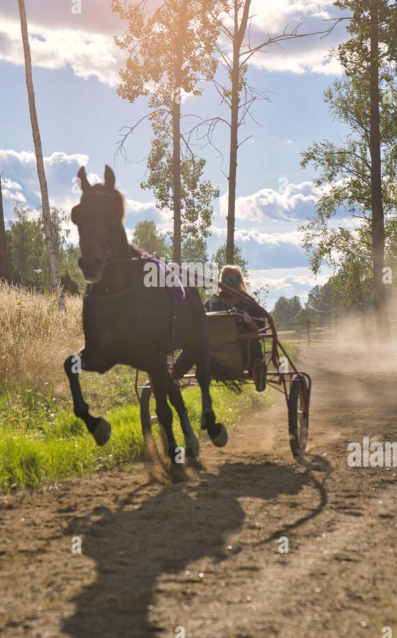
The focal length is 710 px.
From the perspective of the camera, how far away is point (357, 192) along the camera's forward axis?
4540cm

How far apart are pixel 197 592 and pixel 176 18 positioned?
21.8 meters

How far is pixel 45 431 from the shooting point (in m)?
9.71

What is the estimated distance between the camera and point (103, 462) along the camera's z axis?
8267 mm

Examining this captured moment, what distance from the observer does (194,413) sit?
11.5 m

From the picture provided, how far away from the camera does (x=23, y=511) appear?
6193mm

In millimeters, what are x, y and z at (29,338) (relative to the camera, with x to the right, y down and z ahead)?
(-3362, 383, 14116)

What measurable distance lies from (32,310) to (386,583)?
12575 mm

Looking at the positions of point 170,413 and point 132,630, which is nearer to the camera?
point 132,630

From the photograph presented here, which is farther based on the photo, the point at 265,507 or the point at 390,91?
the point at 390,91

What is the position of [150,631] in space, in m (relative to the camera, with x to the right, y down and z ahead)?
(-0.24, 1.59, 3.66)

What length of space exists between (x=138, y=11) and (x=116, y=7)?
0.84 meters

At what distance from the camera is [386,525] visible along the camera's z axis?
5.60 meters

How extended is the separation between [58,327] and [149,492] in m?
9.23

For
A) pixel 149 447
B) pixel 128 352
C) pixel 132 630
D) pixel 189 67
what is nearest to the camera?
pixel 132 630

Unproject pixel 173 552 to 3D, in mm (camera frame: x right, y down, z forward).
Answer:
(-172, 1601, 4924)

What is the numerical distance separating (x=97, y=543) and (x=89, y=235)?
2517 mm

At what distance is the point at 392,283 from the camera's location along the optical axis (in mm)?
53655

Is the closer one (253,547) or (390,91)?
(253,547)

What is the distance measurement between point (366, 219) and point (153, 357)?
138 ft

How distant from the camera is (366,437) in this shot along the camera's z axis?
9268mm

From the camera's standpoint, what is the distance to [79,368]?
643 cm

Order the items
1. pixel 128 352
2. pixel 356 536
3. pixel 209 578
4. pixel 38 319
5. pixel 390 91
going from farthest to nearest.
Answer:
pixel 390 91, pixel 38 319, pixel 128 352, pixel 356 536, pixel 209 578
